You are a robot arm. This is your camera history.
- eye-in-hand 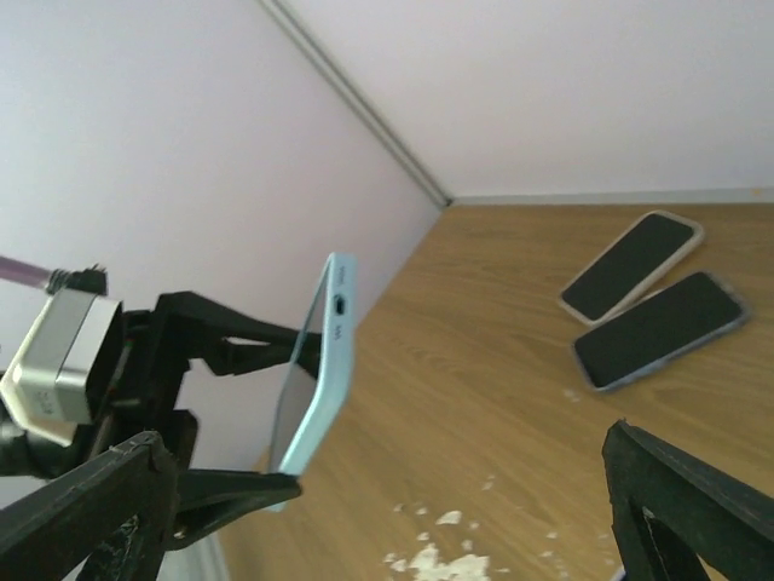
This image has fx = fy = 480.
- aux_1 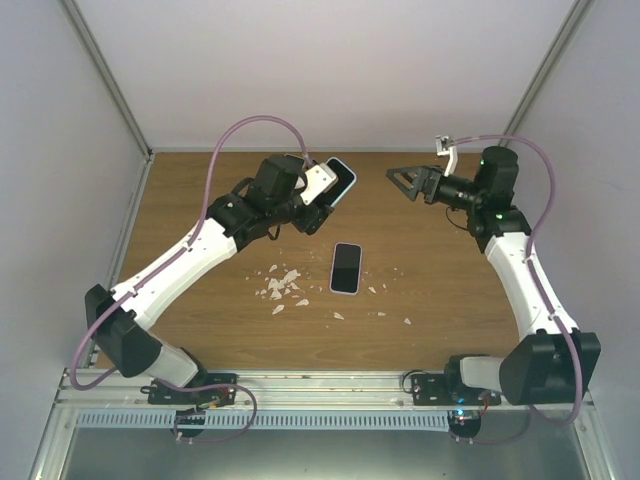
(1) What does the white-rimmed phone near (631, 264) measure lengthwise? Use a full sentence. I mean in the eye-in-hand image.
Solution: Physically, the white-rimmed phone near (631, 264) is about 6.1 in in length.
